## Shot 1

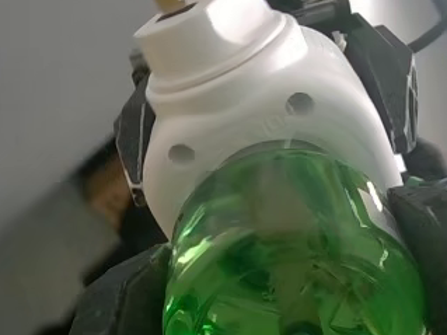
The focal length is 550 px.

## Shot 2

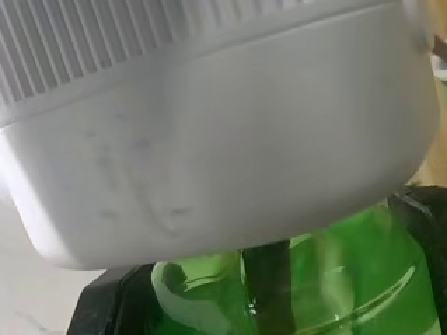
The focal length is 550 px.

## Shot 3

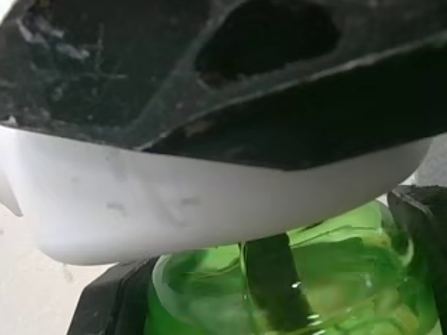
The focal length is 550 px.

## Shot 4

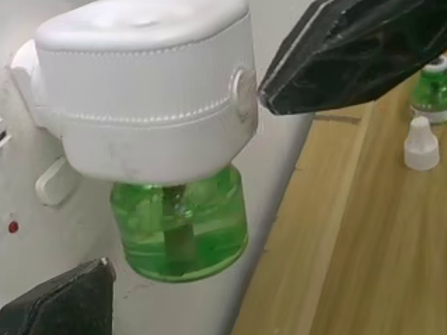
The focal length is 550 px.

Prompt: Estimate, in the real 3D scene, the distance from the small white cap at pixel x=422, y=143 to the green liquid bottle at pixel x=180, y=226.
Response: 26 centimeters

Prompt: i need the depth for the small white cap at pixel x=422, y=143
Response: 37 centimeters

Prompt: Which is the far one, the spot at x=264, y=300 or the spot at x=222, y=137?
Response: The spot at x=264, y=300

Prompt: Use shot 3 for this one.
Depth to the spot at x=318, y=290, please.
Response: 7 centimeters

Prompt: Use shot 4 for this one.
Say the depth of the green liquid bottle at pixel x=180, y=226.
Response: 16 centimeters

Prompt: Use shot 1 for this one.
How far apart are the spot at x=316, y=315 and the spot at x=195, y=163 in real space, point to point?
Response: 4 centimeters

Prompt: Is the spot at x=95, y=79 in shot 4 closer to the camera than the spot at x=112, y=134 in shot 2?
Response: No

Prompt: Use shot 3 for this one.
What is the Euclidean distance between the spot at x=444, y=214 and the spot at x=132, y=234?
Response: 4 centimeters

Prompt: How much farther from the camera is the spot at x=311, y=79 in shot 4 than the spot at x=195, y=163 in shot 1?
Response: 3 centimeters

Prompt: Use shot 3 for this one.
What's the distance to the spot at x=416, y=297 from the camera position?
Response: 7 centimeters

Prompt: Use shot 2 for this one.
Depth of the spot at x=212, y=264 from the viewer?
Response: 7 centimeters

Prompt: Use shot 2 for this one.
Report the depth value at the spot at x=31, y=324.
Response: 28 centimeters

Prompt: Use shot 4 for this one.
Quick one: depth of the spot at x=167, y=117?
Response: 13 centimeters

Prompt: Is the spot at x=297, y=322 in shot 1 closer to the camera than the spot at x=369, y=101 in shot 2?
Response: No

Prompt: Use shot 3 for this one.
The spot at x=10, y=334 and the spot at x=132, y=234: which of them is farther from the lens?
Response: The spot at x=10, y=334

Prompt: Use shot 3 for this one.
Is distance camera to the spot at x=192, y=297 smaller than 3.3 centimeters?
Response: No

